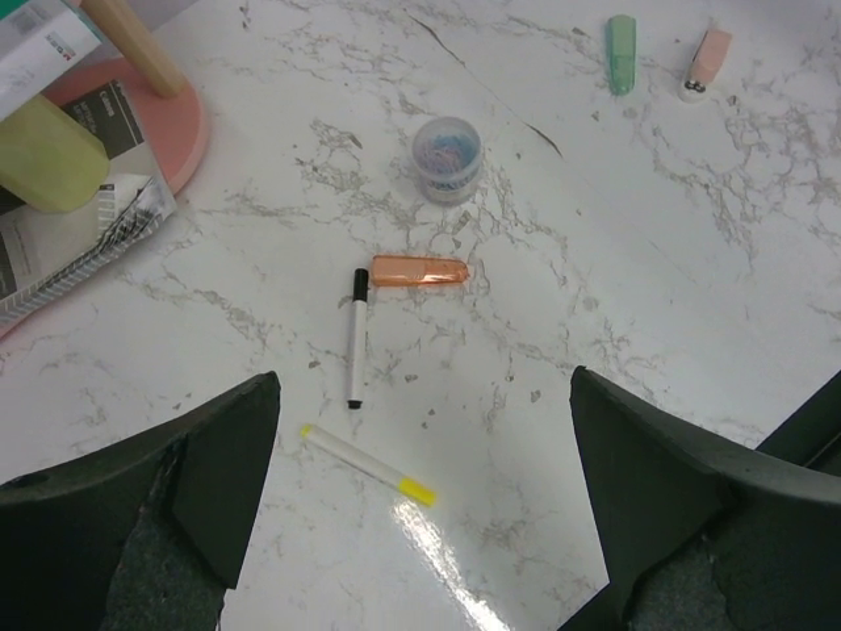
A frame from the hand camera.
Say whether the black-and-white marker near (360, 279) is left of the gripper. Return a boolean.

true

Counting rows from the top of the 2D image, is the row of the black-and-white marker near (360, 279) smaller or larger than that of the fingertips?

The row number is smaller for the black-and-white marker near (360, 279).

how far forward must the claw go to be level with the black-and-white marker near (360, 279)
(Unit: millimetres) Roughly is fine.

It's 235mm.

